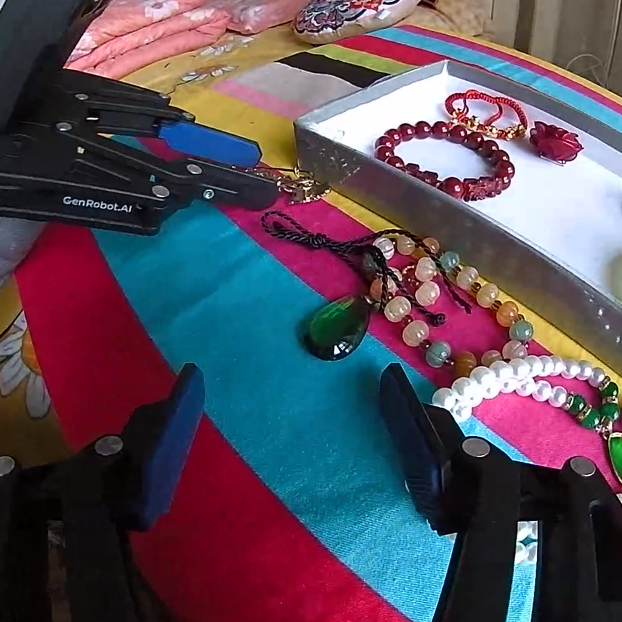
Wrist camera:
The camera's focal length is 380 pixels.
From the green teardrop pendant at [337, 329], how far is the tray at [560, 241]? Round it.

5 inches

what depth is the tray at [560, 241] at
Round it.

Approximately 6 inches.

